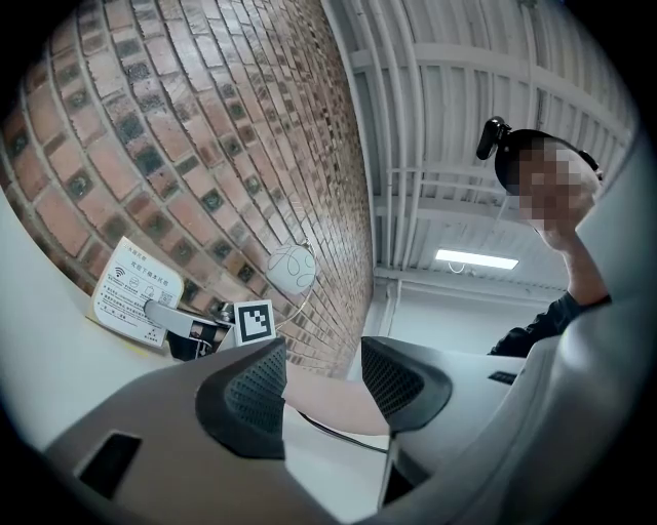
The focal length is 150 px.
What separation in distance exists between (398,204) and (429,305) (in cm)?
228.3

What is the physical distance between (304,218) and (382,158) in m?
1.681

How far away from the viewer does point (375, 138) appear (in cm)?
148.3

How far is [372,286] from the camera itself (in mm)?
2933

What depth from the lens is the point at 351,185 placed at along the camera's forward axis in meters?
1.050

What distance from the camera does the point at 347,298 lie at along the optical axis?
55.04 inches

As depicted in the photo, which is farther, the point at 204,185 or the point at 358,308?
the point at 358,308

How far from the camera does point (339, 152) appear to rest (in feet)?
2.628

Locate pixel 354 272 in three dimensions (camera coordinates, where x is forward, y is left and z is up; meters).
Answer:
(1.463, -0.303, -0.127)

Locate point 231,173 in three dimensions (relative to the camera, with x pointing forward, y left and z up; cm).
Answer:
(31.2, 21.8, 20.4)

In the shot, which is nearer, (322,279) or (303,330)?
(303,330)

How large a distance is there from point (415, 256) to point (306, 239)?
2808mm

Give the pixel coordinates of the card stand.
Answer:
(131, 293)

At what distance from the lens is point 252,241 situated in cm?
40.6

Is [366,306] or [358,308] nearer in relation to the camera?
[358,308]

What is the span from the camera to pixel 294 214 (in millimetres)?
551

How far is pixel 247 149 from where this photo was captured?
33.1 centimetres

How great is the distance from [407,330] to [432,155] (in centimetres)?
284.5
